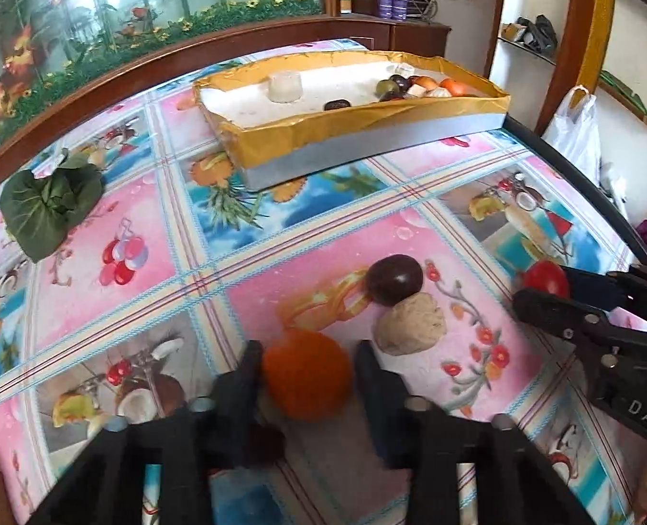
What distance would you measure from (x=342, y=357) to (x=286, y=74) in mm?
283

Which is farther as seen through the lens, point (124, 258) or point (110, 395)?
point (124, 258)

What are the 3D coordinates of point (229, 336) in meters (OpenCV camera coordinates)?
(-0.044, 0.035, 0.130)

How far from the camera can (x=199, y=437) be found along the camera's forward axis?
0.209 feet

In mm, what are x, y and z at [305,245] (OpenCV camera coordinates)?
(-10, -9, 162)

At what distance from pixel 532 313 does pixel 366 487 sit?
0.367ft

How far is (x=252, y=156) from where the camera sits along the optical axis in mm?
162

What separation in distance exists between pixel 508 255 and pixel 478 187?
0.210 ft

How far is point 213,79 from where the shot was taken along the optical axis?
10.13 inches

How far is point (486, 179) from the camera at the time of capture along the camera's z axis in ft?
0.66

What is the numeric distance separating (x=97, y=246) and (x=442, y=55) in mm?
1653

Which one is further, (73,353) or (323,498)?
(73,353)

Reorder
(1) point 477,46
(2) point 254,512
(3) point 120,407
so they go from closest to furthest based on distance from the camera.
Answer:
(2) point 254,512
(3) point 120,407
(1) point 477,46

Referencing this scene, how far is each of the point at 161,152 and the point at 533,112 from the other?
53.75 inches

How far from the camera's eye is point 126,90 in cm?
73.2

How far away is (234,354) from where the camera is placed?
0.410ft

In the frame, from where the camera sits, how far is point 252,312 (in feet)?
0.45

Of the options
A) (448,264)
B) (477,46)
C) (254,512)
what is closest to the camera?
(254,512)

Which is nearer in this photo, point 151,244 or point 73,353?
point 73,353

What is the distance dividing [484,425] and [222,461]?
0.250ft

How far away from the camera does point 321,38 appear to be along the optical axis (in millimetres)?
984

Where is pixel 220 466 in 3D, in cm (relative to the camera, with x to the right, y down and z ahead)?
(-2.8, 5.6, 6.3)

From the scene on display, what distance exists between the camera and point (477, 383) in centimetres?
11.6
